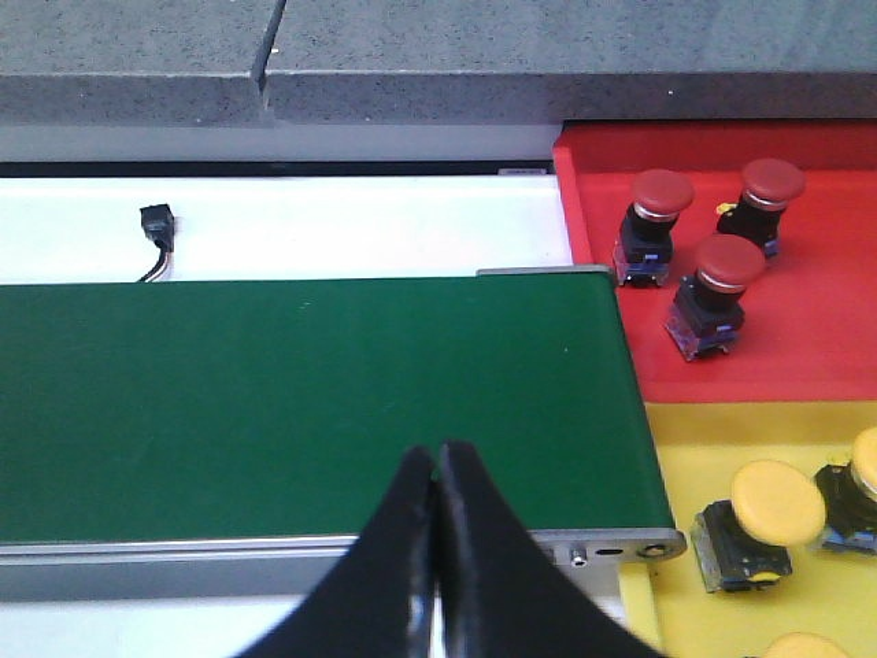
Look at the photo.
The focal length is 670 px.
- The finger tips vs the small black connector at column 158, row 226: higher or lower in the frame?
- Lower
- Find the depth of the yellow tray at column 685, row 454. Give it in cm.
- 38.3 centimeters
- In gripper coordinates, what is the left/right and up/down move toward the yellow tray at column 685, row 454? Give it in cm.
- Right 13.7 centimeters, down 13.8 centimeters
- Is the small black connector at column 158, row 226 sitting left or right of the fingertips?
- Left
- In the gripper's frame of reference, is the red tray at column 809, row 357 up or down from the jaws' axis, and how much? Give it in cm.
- Down 10.3 centimeters
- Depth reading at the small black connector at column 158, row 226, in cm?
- 49.1 centimeters
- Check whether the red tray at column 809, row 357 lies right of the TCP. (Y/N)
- Y
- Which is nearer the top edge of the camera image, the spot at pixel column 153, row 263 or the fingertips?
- The spot at pixel column 153, row 263
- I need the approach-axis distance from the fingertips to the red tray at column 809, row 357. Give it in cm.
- 29.0 centimeters
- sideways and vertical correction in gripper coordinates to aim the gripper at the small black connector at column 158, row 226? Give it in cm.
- Left 20.5 centimeters, down 4.3 centimeters
